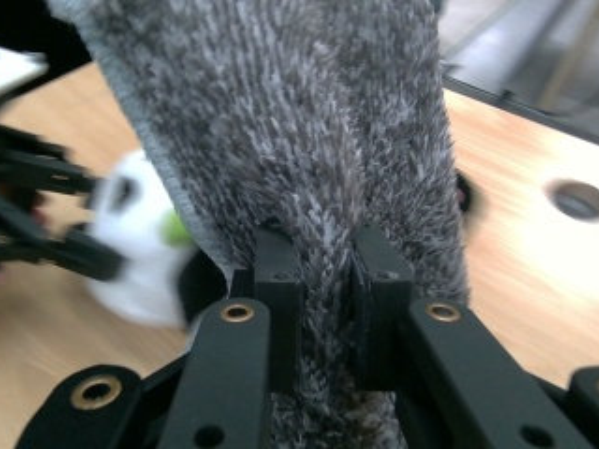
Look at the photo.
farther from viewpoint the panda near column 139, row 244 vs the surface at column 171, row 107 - the panda near column 139, row 244
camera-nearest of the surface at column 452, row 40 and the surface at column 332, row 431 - the surface at column 332, row 431
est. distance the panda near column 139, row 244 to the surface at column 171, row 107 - 7 inches
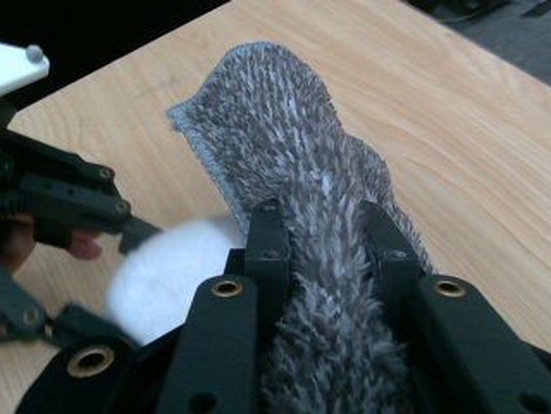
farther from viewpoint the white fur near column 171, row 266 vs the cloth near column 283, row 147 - the white fur
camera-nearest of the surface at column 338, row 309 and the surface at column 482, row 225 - the surface at column 338, row 309
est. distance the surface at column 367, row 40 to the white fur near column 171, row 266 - 12 inches
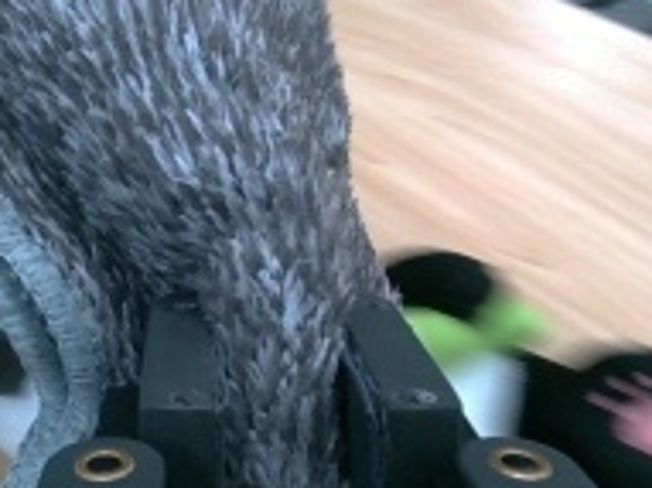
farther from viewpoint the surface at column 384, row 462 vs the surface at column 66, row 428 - the surface at column 66, row 428
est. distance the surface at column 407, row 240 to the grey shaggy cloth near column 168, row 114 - 11 inches
